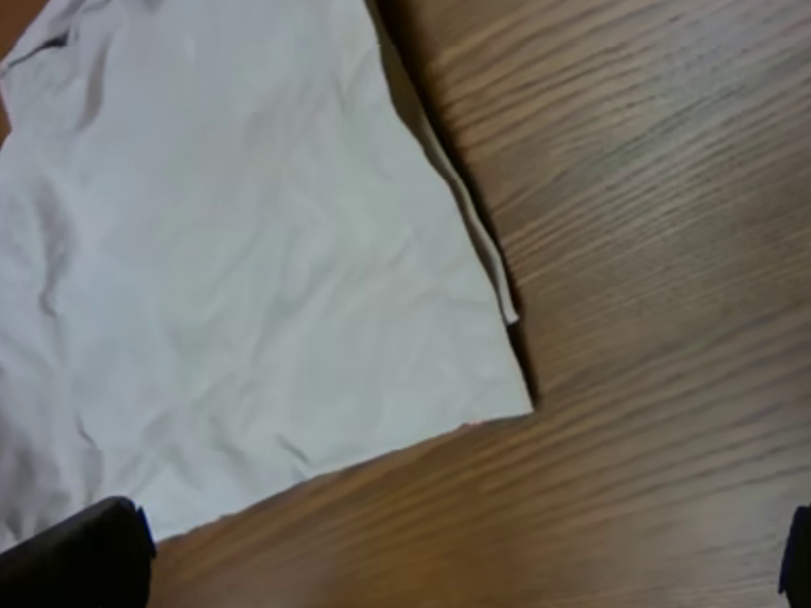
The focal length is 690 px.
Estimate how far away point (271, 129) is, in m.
0.37
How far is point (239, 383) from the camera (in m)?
0.43
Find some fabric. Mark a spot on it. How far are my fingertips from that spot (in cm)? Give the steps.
Where the fingertips would meet: pixel (465, 538), depth ≈ 9.5 cm
Fabric: pixel (184, 311), depth ≈ 43.3 cm
Forward = object depth - fingertip depth = 43.3 - 9.5 = 33.8 cm
Right of the fingertips ≈ -17.9 cm
Down from the fingertips ≈ -1.9 cm
Distance = √(forward² + right² + down²) = √(33.8² + (-17.9)² + (-1.9)²) = 38.3 cm
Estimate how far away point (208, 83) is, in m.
0.38
